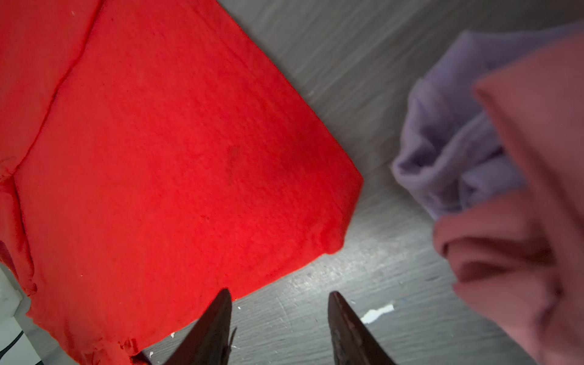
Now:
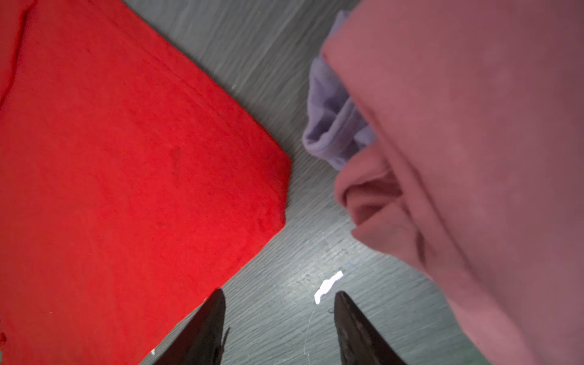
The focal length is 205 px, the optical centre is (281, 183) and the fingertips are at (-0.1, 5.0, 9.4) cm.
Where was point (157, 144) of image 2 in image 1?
[216, 139]
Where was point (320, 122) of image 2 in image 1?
[416, 151]
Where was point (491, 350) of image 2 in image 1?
out of view
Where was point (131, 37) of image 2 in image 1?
[211, 27]
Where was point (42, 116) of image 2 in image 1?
[104, 92]
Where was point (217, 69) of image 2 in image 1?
[296, 72]
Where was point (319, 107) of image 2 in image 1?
[417, 134]
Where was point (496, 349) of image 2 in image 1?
out of view
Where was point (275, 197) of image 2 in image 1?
[339, 216]
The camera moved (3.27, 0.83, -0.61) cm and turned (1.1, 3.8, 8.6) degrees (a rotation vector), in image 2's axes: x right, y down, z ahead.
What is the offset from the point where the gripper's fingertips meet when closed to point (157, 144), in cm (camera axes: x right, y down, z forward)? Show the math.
Match in image 1: (216, 139)
Lens distortion: small
Corrected for the turn = (216, 139) rotated by (-1.1, -3.8, -8.6) degrees = (195, 153)
Disparity in x = 195 - 157 = 38 px
Pixels from centre = 195 - 281 = -86 px
Depth = (focal length * move right - pixels from centre * move ahead) / disparity = (205 * 3.27 - (-86) * (-0.61)) / 38 = (670.35 - 52.46) / 38 = 617.89 / 38 = 16.3 cm
Right of the camera: about -9.9 cm
Down from the camera: about -2.9 cm
Offset = (right, down, depth) - fingertips = (-9.9, -2.9, 16.3) - (-0.1, 5.0, 9.4) = (-9.8, -7.9, 6.9) cm
Between the fingers? no
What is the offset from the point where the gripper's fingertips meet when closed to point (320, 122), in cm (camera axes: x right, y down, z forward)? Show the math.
Match in image 1: (416, 151)
Lens distortion: small
Corrected for the turn = (416, 151) rotated by (-1.1, -3.8, -8.6) degrees = (391, 138)
Disparity in x = 391 - 320 = 71 px
Pixels from centre = 391 - 281 = 110 px
Depth = (focal length * move right - pixels from centre * move ahead) / disparity = (205 * 3.27 - 110 * (-0.61)) / 71 = (670.35 - (-67.1)) / 71 = 737.45 / 71 = 10.4 cm
Right of the camera: about 2.0 cm
Down from the camera: about -2.9 cm
Offset = (right, down, depth) - fingertips = (2.0, -2.9, 10.4) - (-0.1, 5.0, 9.4) = (2.1, -7.9, 1.0) cm
Between the fingers? no
